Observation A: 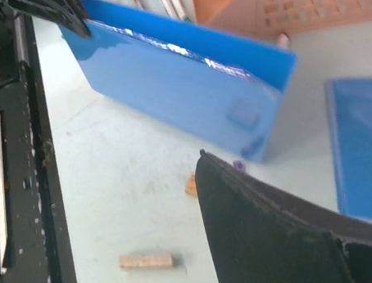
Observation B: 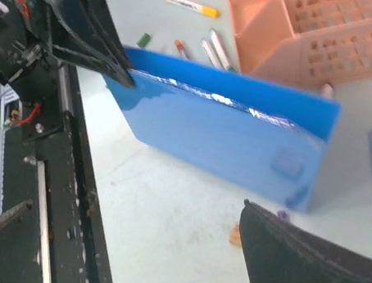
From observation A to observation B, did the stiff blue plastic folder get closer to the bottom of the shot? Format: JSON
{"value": "yes"}
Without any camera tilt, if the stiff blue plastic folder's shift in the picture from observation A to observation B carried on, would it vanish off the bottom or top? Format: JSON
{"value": "bottom"}
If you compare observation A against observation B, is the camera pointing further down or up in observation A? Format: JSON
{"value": "down"}
